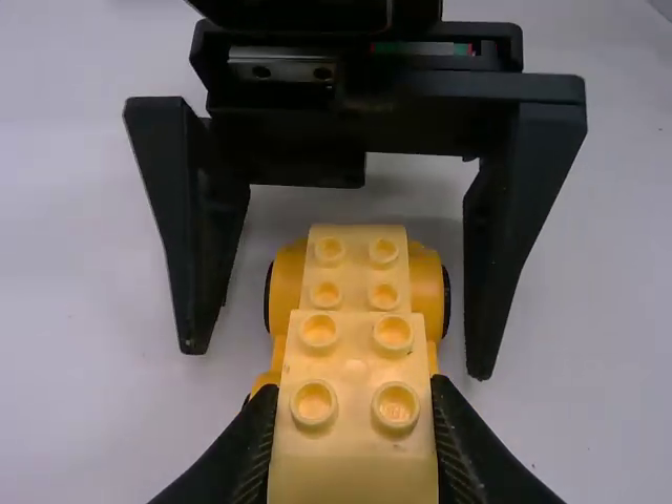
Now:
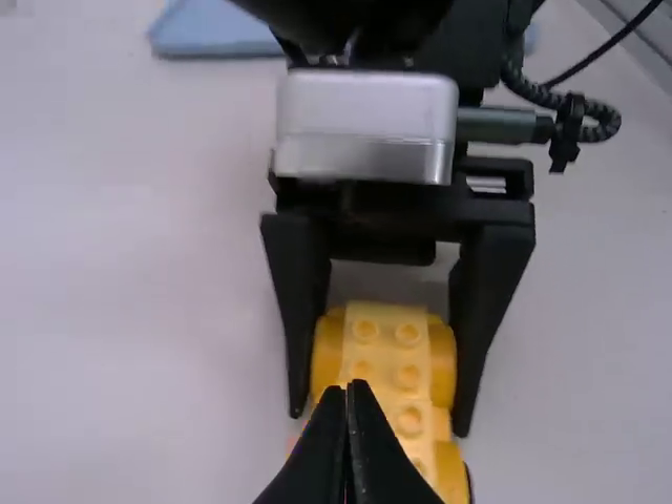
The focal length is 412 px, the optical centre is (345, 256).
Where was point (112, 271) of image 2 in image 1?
[52, 213]
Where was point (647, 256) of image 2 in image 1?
[650, 182]
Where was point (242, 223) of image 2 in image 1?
hidden
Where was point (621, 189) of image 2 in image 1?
[620, 116]
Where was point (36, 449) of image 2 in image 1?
out of view
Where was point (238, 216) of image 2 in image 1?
hidden
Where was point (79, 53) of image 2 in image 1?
out of view
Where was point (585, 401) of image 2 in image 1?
[587, 332]
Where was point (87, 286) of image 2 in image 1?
[21, 229]
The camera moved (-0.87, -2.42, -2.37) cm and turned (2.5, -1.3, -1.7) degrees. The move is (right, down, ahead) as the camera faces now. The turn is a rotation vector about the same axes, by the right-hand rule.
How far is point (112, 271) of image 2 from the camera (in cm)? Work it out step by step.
Same point in image 1: (52, 213)
Lens distortion: small
Without the rotation = (52, 213) rotated by (-2.5, 1.3, 1.7) degrees = (68, 223)
Disparity in y = 223 - 271 = -48 px
Pixels from centre = 223 - 256 = -33 px
Depth = (focal length × move down - pixels from centre × move ahead) / disparity = (412 × (-2.42) - (-33) × (-2.37)) / (-48) = (-997.04 - 78.21) / (-48) = -1075.25 / (-48) = 22.4 cm
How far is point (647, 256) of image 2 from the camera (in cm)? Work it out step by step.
Same point in image 1: (650, 182)
Lens distortion: small
Without the rotation = (650, 182) rotated by (-2.5, 1.3, 1.7) degrees = (665, 209)
Disparity in y = 209 - 256 = -47 px
Pixels from centre = 209 - 256 = -47 px
Depth = (focal length × move down - pixels from centre × move ahead) / disparity = (412 × (-2.42) - (-47) × (-2.37)) / (-47) = (-997.04 - 111.39) / (-47) = -1108.43 / (-47) = 23.6 cm
